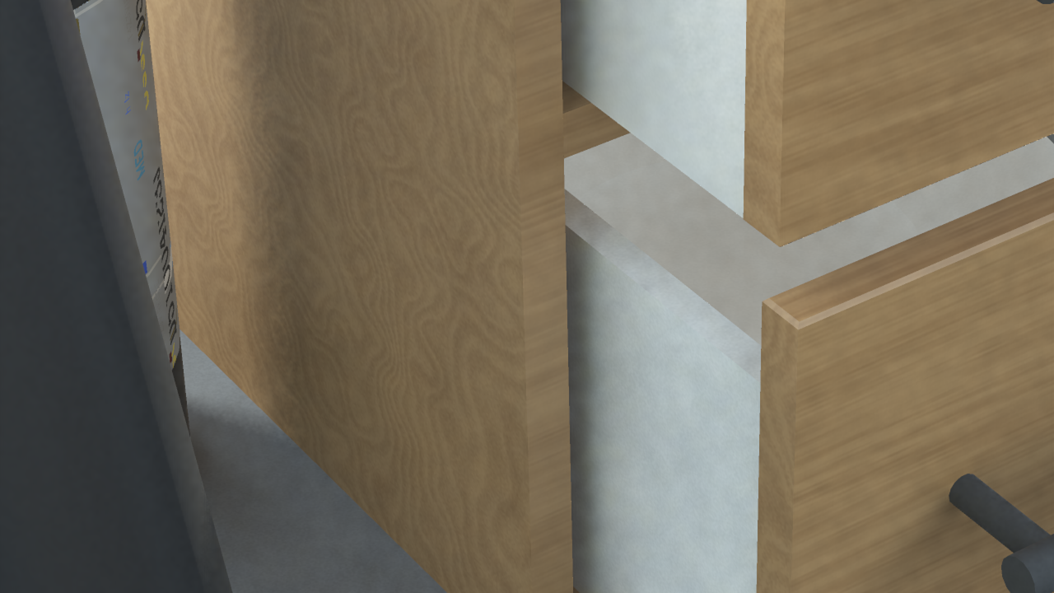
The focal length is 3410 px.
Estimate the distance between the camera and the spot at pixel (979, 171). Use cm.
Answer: 92.6
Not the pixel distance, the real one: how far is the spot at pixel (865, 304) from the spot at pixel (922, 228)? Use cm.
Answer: 23.6
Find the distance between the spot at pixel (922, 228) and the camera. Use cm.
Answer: 92.1
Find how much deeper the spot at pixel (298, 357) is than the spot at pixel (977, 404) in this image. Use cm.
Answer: 13.4
